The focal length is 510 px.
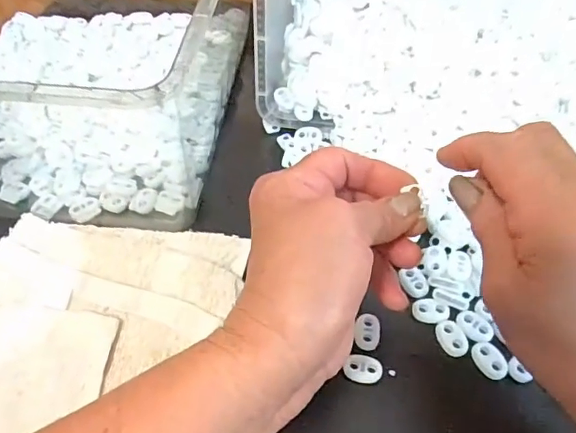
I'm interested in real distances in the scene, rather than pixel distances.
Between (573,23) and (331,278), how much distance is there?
0.322m

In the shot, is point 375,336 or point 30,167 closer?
point 375,336

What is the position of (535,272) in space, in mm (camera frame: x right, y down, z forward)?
(95, 21, 199)

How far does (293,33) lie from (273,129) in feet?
0.260

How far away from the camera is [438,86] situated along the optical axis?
0.390m

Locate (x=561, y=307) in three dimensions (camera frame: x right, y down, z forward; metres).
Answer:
(0.103, 0.034, 0.195)

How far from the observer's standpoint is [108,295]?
319 millimetres

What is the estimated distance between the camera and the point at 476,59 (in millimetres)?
393

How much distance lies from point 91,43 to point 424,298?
38.5 cm

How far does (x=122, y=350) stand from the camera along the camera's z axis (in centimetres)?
29.8

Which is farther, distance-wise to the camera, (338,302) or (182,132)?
(182,132)

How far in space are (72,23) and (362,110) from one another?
1.038 ft

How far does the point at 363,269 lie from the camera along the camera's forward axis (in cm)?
22.1

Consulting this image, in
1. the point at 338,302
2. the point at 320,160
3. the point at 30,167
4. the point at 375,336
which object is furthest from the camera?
the point at 30,167

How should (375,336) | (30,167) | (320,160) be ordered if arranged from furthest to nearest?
(30,167)
(375,336)
(320,160)

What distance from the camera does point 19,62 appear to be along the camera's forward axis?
0.471 meters

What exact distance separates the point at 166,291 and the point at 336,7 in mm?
263

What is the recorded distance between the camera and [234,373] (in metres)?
0.202

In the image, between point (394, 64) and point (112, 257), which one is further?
point (394, 64)

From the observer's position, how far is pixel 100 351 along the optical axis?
0.294 metres

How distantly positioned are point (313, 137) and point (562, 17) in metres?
0.210

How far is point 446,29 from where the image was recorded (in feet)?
1.309

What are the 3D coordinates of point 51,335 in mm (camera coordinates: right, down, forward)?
(-140, 70, 300)
